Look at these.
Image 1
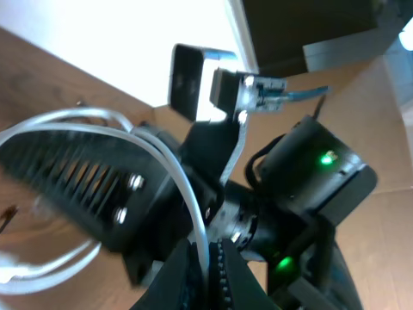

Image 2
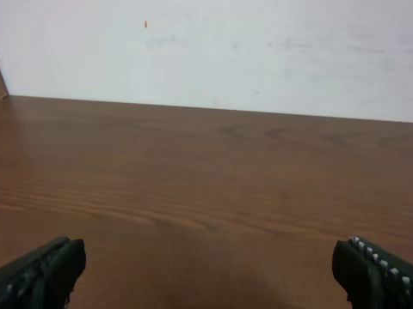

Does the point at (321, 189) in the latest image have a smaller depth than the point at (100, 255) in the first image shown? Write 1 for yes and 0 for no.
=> 1
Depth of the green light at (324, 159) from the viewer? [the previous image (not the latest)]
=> approx. 7.5 inches
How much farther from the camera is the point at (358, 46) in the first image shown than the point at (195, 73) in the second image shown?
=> 12.4 inches
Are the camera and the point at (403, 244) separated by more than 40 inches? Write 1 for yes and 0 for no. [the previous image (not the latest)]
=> 0
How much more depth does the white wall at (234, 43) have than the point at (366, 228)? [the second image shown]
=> approx. 8.5 inches
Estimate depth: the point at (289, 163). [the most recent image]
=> approx. 17.3 inches
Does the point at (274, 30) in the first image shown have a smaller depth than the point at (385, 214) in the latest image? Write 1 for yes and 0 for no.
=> 0
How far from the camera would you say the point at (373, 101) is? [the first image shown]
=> approx. 32.8 inches
